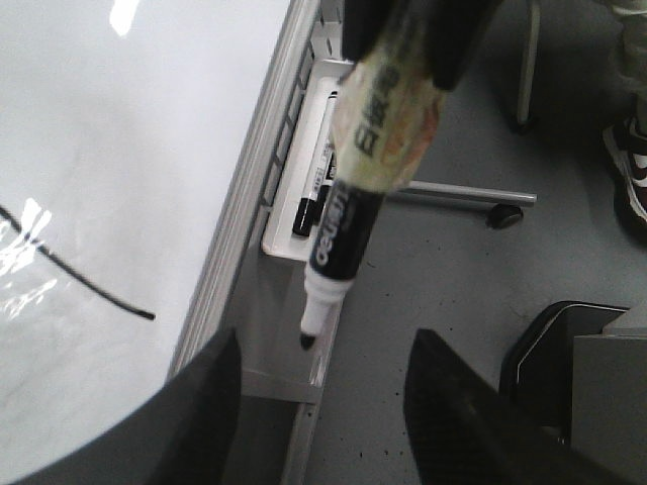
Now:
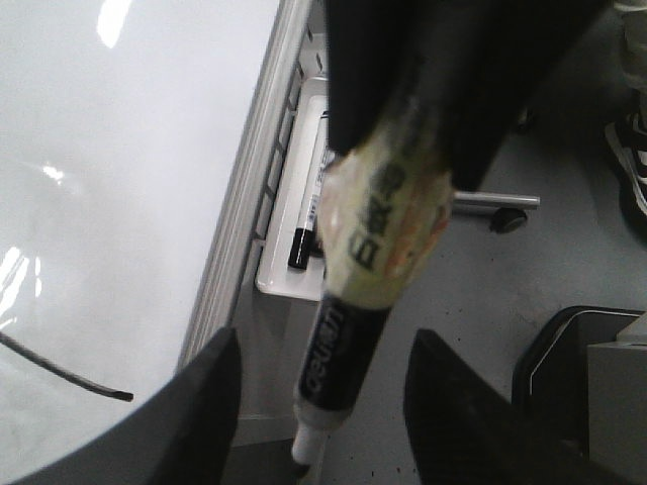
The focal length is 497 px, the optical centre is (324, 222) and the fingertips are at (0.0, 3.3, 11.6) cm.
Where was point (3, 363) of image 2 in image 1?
[46, 273]
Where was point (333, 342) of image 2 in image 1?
[339, 219]
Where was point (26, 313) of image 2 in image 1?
[67, 233]
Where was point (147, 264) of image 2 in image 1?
[170, 202]
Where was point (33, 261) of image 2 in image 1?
[74, 189]
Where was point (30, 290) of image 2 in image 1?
[71, 213]
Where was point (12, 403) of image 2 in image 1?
[52, 310]
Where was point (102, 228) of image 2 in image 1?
[133, 168]
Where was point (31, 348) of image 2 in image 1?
[70, 263]
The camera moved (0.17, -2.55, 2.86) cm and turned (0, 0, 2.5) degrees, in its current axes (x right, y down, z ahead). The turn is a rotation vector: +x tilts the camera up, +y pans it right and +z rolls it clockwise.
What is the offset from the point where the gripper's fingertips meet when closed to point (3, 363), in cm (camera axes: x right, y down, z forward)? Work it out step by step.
Same point in image 1: (46, 273)
Lens distortion: small
Corrected for the turn = (46, 273) rotated by (0, 0, -2.5) degrees = (48, 285)
Parallax in y = 285 − 363 = -78 px
Pixels from centre = 285 − 222 = 63 px
Depth = (focal length × move down − pixels from centre × move ahead) ÷ parallax = (497 × (-2.55) − 63 × 2.86) ÷ (-78) = (-1267.35 − 180.18) ÷ (-78) = -1447.53 ÷ (-78) = 18.6 cm
Right of the camera = (x − centre x) × depth ÷ focal length = (3 − 324) × 18.6 ÷ 497 = -12.0 cm
Down from the camera = (y − centre y) × depth ÷ focal length = (363 − 222) × 18.6 ÷ 497 = 5.3 cm
From the fingertips = (right, down, depth) − fingertips = (-12.0, 5.3, 18.6) − (0.0, 3.3, 11.6) = (-12.0, 2.0, 7.0) cm
Between the fingers? no
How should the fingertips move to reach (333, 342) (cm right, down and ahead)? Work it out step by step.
Same point in image 1: (339, 219)
Lens distortion: small
Corrected for the turn = (339, 219) rotated by (0, 0, -2.5) degrees = (339, 218)
Parallax in y = 218 − 342 = -124 px
Pixels from centre = 218 − 222 = -4 px
Depth = (focal length × move down − pixels from centre × move ahead) ÷ parallax = (497 × (-2.55) − (-4) × 2.86) ÷ (-124) = (-1267.35 − (-11.44)) ÷ (-124) = -1255.91 ÷ (-124) = 10.1 cm
Right of the camera = (x − centre x) × depth ÷ focal length = (333 − 324) × 10.1 ÷ 497 = 0.2 cm
Down from the camera = (y − centre y) × depth ÷ focal length = (342 − 222) × 10.1 ÷ 497 = 2.4 cm
From the fingertips = (right, down, depth) − fingertips = (0.2, 2.4, 10.1) − (0.0, 3.3, 11.6) = (0.2, -0.9, -1.5) cm
Between the fingers? maybe
